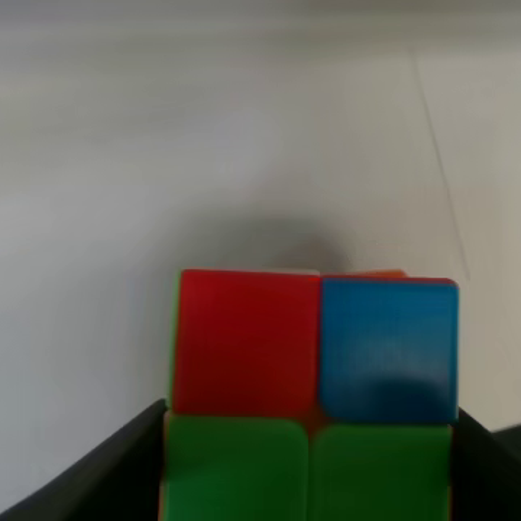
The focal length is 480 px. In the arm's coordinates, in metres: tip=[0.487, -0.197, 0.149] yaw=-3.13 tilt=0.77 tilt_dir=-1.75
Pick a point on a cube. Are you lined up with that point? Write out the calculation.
Cube: pixel (310, 348)
Where the gripper would land if lowered straight down: (307, 410)
Gap right in the image ≈ -0.003 m
Gap up in the image ≈ 0.012 m
Image right, in the arm's axes = (cos(yaw), sin(yaw)) = (cos(-3.13), sin(-3.13)) = (-1.000, -0.012)
Image up, in the arm's axes = (-sin(yaw), cos(yaw)) = (0.012, -1.000)
Move = gap right · image right + gap up · image up = -0.003 · (-1.000, -0.012) + 0.012 · (0.012, -1.000) = (0.003, -0.012) m
Target = tip + move = (0.487, -0.197) + (0.003, -0.012) = (0.490, -0.209) m
Length of the move = √(0.003² + (-0.012)²) = 0.012 m
Lined up (within 0.02 m)? 0.012 < 0.02, so yes
